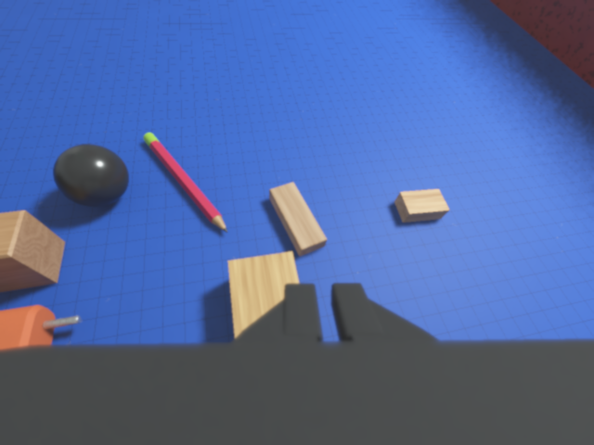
Find: distance between gripper tips and the ball at x=91, y=175. Measure in cm. A rough figure will do. Use a full sentence.
The straight-line distance between the gripper tips and the ball at x=91, y=175 is 17 centimetres.
What planar move lines the claw up with the charger at x=30, y=326, no forward motion in cm? A rough figure will do. Use a full sentence.
For the TCP to aim directly at the charger at x=30, y=326, the required in-plane correction is 15 centimetres left and 4 centimetres down.
Looking through the gripper camera, what's the vertical distance between the gripper's aim line and the pencil at x=185, y=181 in cm? A rough figure will do. Use a full sentence.
In the gripper's frame, the pencil at x=185, y=181 sits relative to its pointing line, up or down, at 2 centimetres up.
